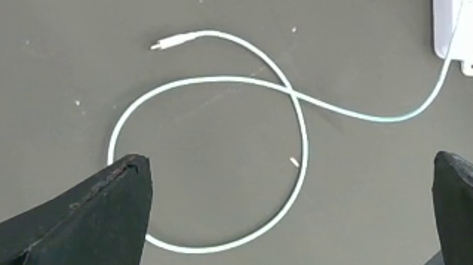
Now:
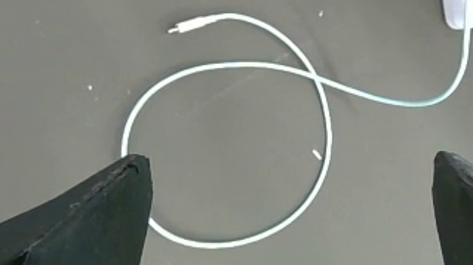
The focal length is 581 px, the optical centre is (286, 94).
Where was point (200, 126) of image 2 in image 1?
[183, 137]
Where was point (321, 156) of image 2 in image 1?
[298, 163]
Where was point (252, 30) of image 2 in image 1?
[231, 46]
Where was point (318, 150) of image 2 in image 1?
[295, 158]
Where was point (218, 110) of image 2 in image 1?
[199, 122]
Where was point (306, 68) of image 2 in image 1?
[282, 83]
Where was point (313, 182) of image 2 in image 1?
[291, 189]
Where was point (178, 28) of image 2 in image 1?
[160, 45]
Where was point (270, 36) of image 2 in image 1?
[249, 52]
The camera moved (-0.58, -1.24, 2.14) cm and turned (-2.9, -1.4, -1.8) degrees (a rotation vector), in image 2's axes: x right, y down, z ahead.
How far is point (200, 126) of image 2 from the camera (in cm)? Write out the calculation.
In image 1: (183, 137)
Lens distortion: small
With the camera's turn undone = (183, 137) rotated by (2.9, 1.4, 1.8) degrees = (197, 104)
Shift in y = 104 - 126 = -22 px
Pixels from centre = 104 - 94 = 10 px
Depth = (focal length * move down - pixels from centre * move ahead) / shift = (581 * (-1.24) - 10 * 2.14) / (-22) = (-720.44 - 21.4) / (-22) = -741.84 / (-22) = 33.7 cm
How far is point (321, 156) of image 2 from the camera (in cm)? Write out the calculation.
In image 1: (298, 163)
Lens distortion: small
With the camera's turn undone = (298, 163) rotated by (2.9, 1.4, 1.8) degrees = (310, 134)
Shift in y = 134 - 156 = -22 px
Pixels from centre = 134 - 94 = 40 px
Depth = (focal length * move down - pixels from centre * move ahead) / shift = (581 * (-1.24) - 40 * 2.14) / (-22) = (-720.44 - 85.6) / (-22) = -806.04 / (-22) = 36.6 cm
